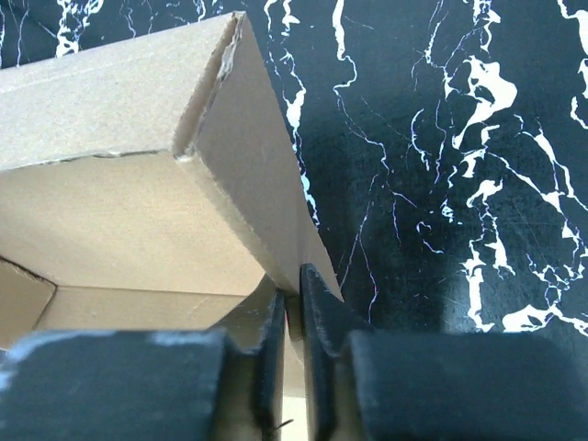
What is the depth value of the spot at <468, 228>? Depth: 215mm.
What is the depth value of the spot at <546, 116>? Depth: 207mm.
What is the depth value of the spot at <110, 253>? Depth: 229mm.
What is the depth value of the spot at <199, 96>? Depth: 84mm.
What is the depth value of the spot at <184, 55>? Depth: 100mm.
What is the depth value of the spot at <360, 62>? Depth: 244mm.
